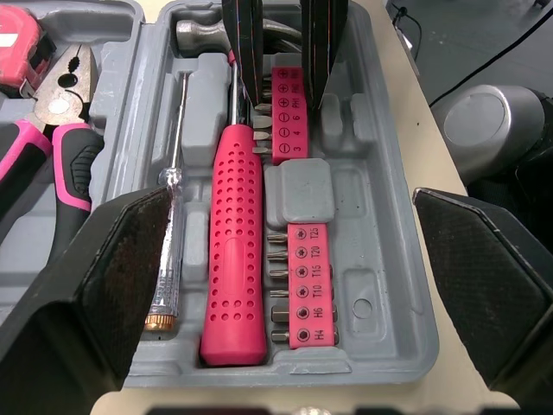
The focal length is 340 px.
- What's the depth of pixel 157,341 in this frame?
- 0.123 meters.
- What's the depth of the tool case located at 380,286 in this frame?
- 0.142 meters.
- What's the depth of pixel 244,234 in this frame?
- 0.137 meters.
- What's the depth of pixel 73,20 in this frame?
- 0.190 meters.
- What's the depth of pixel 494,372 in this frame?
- 0.066 meters.
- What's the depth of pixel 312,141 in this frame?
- 0.169 meters.
